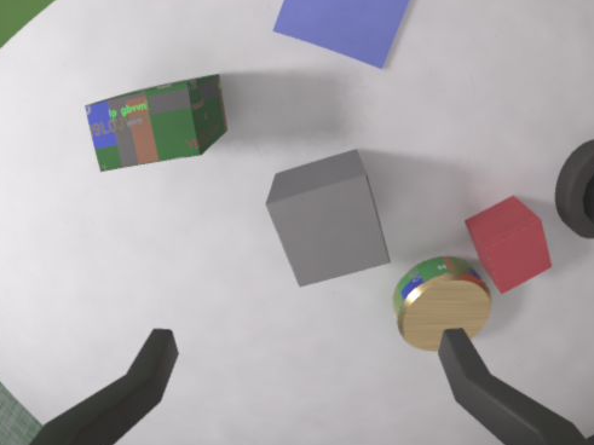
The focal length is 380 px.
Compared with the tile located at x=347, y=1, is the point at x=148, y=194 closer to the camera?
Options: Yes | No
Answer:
No
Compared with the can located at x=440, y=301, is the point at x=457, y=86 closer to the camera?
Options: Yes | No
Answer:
Yes
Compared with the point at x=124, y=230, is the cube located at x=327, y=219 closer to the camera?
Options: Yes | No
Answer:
Yes
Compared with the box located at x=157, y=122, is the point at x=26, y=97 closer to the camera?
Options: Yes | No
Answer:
No
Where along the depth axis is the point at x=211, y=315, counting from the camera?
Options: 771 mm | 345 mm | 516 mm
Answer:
345 mm
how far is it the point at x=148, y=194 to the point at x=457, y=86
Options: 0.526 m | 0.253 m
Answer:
0.253 m
